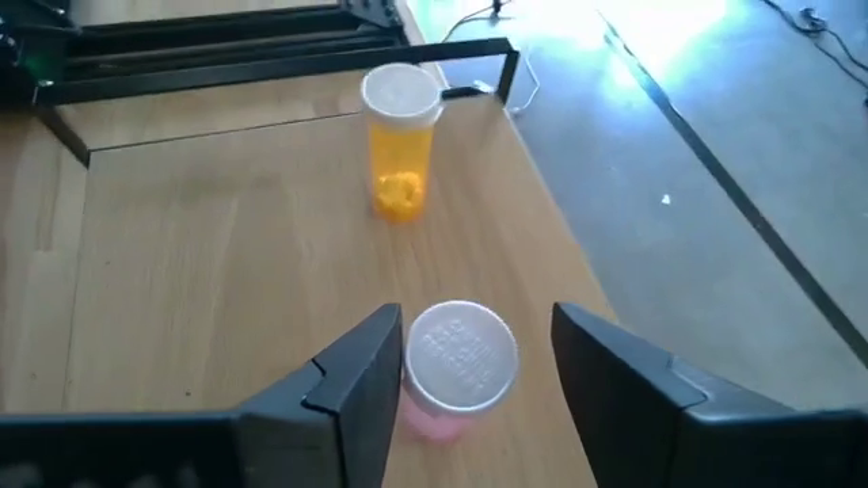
In the eye-in-hand camera, how far vertically is the orange bottle at (400, 143) from the gripper's approach line? Jog 1.4 in up.
Would a move to the left bring the gripper in line with the orange bottle at (400, 143)? Yep.
Robot self-check: advance 5 in in gripper direction; still short of the orange bottle at (400, 143)? Nope.
